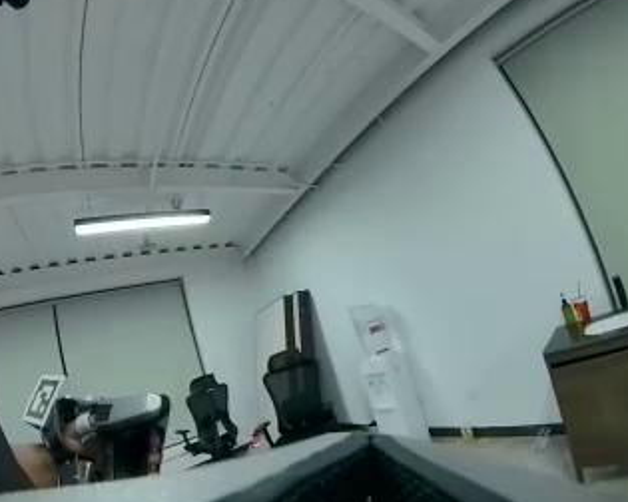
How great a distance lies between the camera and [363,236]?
2.71 metres

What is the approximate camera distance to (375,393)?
7.299 feet

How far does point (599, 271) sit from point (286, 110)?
2.46m

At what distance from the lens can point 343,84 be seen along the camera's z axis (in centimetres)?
222.9

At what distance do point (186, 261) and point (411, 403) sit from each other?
3.63m

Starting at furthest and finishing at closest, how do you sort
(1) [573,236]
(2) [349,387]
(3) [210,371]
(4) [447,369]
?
(3) [210,371]
(2) [349,387]
(4) [447,369]
(1) [573,236]

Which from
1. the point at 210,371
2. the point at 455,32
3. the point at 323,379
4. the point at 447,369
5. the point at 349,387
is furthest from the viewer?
the point at 210,371

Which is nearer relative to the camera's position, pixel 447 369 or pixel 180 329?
pixel 447 369

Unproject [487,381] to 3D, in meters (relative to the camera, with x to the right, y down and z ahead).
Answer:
(1.201, 0.912, 1.744)

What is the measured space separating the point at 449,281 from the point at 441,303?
188 millimetres

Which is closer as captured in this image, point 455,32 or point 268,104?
point 455,32

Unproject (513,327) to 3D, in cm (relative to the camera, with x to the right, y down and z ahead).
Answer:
(126.3, 47.6, 159.8)

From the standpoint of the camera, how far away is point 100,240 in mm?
3342

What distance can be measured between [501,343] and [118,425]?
6.761 feet

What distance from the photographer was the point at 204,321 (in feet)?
13.67

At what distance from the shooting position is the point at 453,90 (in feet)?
6.15

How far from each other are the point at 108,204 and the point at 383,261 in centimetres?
267.6

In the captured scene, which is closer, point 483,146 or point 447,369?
point 483,146

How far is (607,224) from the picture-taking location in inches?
48.54

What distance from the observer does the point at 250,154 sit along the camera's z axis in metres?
2.79

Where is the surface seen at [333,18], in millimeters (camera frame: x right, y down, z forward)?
(71, -1457, 1666)

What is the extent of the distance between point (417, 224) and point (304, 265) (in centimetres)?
167.2

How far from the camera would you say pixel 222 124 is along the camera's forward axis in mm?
2323
